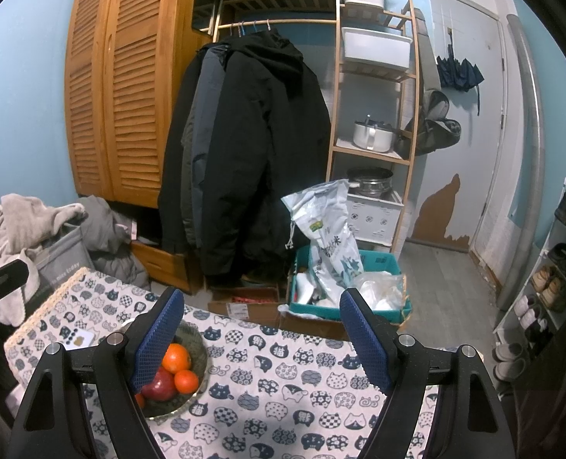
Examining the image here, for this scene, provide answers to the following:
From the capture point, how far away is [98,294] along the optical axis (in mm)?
492

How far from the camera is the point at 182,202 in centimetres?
68.4

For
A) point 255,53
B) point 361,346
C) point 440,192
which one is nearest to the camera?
point 361,346

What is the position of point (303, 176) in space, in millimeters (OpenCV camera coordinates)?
(62, -157, 699)

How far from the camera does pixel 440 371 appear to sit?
0.057 metres

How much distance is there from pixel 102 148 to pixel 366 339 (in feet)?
3.649

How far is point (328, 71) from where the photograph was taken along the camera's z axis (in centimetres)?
88.3

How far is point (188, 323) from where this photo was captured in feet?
1.564

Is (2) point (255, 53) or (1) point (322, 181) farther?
(1) point (322, 181)

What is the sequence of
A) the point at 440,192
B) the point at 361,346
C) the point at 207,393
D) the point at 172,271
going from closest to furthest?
the point at 361,346, the point at 207,393, the point at 172,271, the point at 440,192

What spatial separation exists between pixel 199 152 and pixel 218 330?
46.6 cm

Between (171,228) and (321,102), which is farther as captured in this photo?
(321,102)

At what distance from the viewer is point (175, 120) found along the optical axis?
631 millimetres

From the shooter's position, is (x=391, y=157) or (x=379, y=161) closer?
(x=391, y=157)

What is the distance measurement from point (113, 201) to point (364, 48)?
123.0 cm

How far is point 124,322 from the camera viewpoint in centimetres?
41.2

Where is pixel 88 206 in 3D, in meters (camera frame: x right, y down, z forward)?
(-0.794, -0.098, 0.745)

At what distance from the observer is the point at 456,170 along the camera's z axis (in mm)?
1311

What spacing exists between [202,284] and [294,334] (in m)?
0.718

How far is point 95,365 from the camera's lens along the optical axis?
1.94 inches

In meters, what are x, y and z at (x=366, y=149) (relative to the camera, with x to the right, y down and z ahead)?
(0.294, -0.275, 0.765)

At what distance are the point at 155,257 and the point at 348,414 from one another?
3.165ft

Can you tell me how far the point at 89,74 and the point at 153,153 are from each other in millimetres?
561
